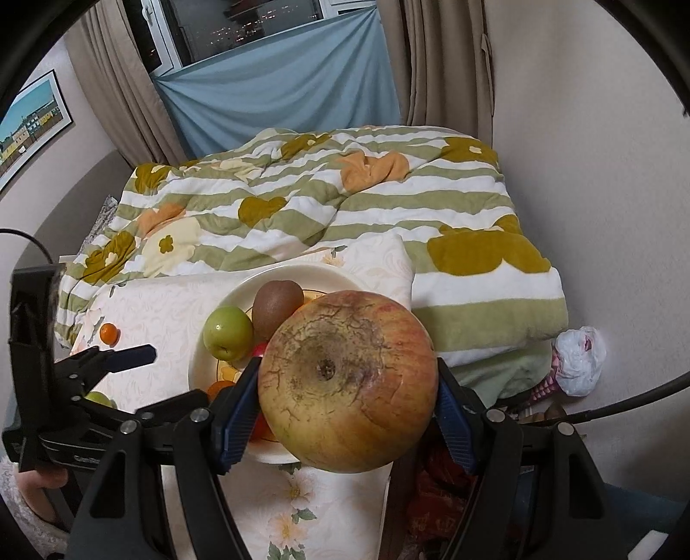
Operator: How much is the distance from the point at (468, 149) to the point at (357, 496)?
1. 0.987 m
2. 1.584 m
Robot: 1
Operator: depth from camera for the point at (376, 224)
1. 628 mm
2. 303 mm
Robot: 1
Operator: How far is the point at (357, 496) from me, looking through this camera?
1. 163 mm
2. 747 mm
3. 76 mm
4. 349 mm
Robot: 1
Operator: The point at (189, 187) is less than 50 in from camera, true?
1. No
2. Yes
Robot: 2
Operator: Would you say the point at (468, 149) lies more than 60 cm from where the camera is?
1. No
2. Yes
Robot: 2
